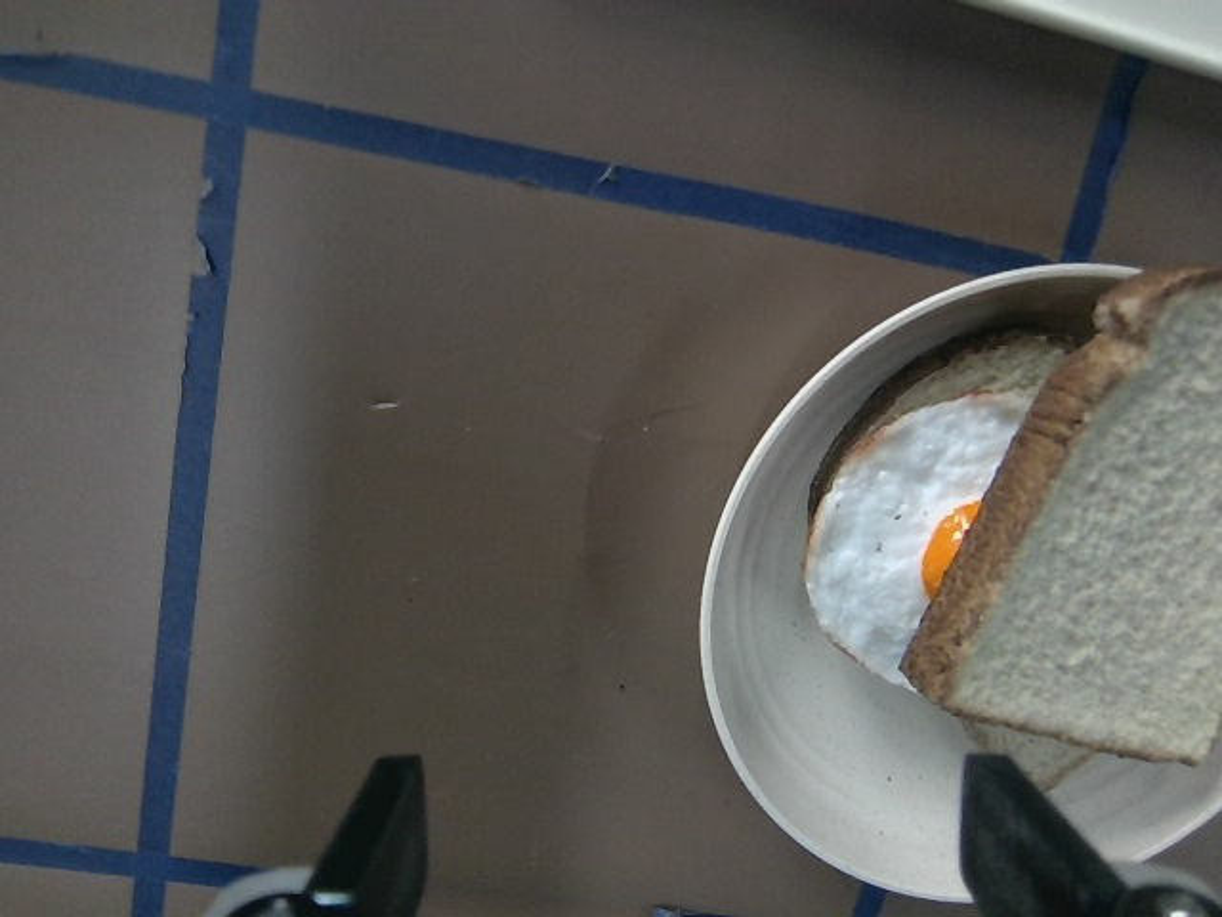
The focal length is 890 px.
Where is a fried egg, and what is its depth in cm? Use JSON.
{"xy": [898, 507], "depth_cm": 24.7}
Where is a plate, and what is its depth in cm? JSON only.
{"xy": [850, 759], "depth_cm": 28.6}
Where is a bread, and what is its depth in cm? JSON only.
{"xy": [1072, 629], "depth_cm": 23.7}
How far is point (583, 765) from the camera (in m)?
0.287
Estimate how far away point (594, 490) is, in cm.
26.4
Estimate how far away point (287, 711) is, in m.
0.274
